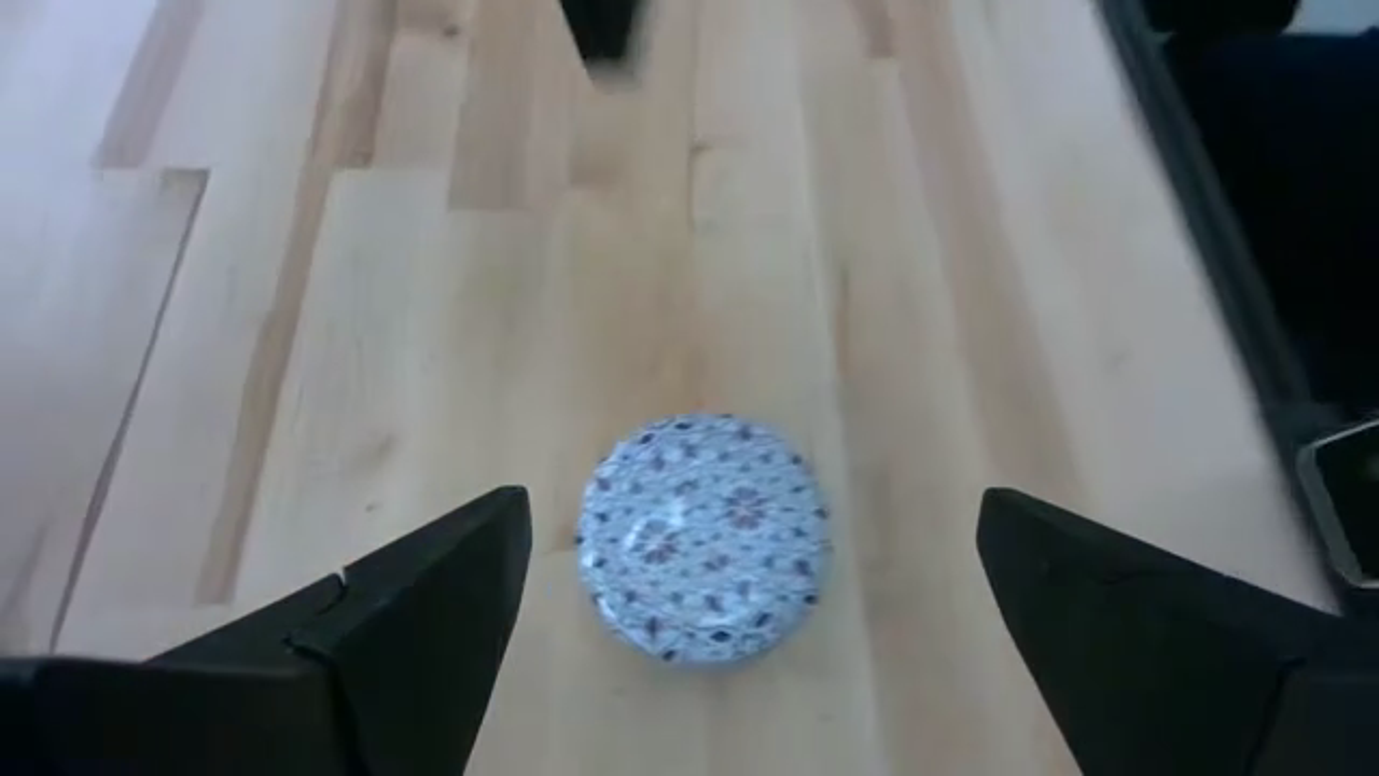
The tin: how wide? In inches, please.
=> Approximately 2.3 in.
